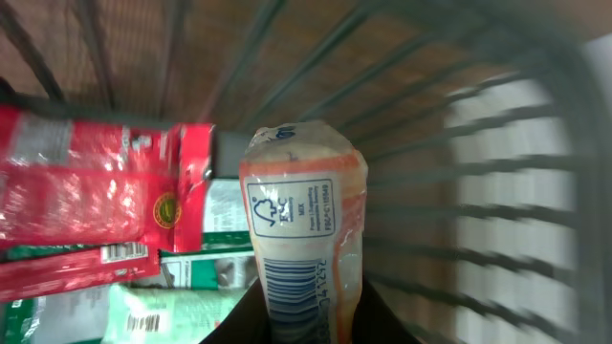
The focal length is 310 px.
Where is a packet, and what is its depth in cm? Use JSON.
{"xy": [290, 245], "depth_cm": 5.6}
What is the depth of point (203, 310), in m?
0.266
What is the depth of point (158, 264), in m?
0.264
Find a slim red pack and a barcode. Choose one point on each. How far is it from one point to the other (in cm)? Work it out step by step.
Slim red pack: at (55, 273), depth ≈ 22.9 cm
Barcode: at (118, 252), depth ≈ 24.7 cm
Difference in the image plane ≈ 3.8 cm
Depth difference = 24.7 - 22.9 = 1.8 cm
Total distance = sqrt(difference in the image plane^2 + depth difference^2) = sqrt(3.8^2 + 1.8^2) = 4.2 cm
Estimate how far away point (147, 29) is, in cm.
15.2
